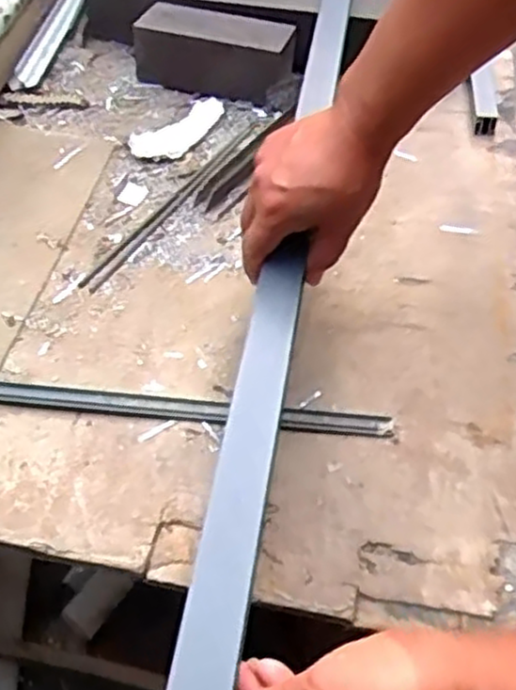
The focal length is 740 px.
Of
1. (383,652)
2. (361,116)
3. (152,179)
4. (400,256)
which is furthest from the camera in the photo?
(152,179)

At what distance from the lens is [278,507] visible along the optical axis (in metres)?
0.577

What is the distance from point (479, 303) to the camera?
0.710 metres

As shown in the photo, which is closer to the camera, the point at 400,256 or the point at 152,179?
the point at 400,256

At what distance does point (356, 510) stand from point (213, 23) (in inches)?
26.28

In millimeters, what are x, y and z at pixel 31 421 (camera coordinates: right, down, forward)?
(-185, 60, 621)

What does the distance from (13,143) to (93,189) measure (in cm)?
12.5

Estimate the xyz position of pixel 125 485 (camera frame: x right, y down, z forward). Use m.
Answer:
(-0.101, 0.105, 0.586)

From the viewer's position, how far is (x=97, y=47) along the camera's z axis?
3.371 ft

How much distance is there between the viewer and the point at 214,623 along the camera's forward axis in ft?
1.459

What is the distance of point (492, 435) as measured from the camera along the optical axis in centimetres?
61.6

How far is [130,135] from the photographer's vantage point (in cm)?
87.9

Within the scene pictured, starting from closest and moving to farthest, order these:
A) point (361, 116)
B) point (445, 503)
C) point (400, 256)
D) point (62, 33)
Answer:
point (361, 116) < point (445, 503) < point (400, 256) < point (62, 33)

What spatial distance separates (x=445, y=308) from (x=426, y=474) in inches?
7.10

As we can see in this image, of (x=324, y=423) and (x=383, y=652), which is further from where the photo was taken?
(x=324, y=423)

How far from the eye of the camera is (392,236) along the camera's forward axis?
77.5 cm

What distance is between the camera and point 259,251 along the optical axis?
0.598m

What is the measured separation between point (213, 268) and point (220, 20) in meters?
0.400

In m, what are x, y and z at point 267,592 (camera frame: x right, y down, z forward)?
(0.007, 0.170, 0.541)

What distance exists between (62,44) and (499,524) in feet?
2.738

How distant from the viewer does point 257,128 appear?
916 mm

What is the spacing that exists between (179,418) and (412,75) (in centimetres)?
32.5
